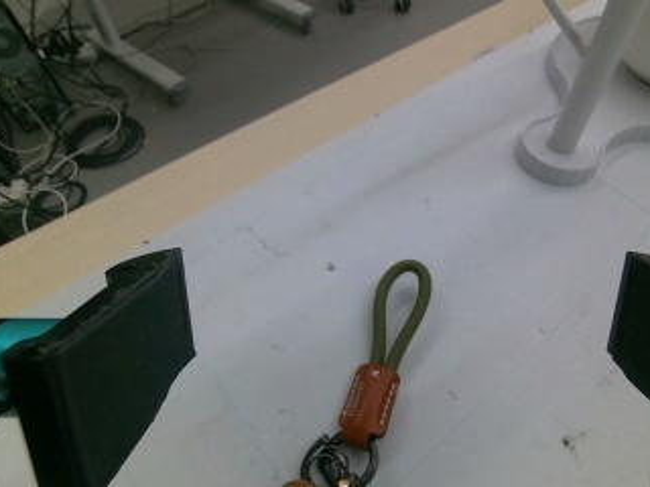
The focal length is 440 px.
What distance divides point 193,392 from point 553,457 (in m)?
0.18

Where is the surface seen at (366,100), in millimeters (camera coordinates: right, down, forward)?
(38, -129, 396)

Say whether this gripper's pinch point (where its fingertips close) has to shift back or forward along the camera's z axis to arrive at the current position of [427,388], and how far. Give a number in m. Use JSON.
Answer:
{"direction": "forward", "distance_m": 0.114}

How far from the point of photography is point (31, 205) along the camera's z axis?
3.938 ft

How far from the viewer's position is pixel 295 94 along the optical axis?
143.0 centimetres

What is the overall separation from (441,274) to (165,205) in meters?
0.20

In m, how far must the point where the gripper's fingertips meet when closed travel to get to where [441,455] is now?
0.14

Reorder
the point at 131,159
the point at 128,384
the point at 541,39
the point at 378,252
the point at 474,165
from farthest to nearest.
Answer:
the point at 131,159 → the point at 541,39 → the point at 474,165 → the point at 378,252 → the point at 128,384

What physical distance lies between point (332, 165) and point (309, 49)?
4.613ft

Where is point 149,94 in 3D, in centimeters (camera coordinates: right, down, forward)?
(-57.2, -48.9, 148.1)

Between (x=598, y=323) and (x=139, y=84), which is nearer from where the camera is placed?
(x=598, y=323)

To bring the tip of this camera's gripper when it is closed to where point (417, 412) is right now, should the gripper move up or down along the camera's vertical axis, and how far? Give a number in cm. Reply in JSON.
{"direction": "down", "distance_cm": 7.8}

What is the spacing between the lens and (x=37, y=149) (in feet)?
4.37

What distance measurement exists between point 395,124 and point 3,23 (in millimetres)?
1321

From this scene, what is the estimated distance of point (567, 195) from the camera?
0.969 ft

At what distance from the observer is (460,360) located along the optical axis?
0.767ft

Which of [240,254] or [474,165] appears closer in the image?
[240,254]

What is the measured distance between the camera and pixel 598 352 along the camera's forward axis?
0.23 meters

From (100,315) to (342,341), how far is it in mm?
191

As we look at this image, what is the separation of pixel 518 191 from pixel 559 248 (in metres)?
0.05

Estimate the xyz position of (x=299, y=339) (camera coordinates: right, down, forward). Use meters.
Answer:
(-0.014, 0.054, 0.248)

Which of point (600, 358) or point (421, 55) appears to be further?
point (421, 55)

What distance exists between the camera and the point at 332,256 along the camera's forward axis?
0.917 feet

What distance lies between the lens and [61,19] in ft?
5.44

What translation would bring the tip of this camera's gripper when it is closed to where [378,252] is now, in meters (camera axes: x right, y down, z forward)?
(0.017, -0.002, 0.166)

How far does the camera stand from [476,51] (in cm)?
43.1

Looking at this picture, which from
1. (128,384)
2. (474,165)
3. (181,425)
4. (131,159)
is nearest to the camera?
(128,384)
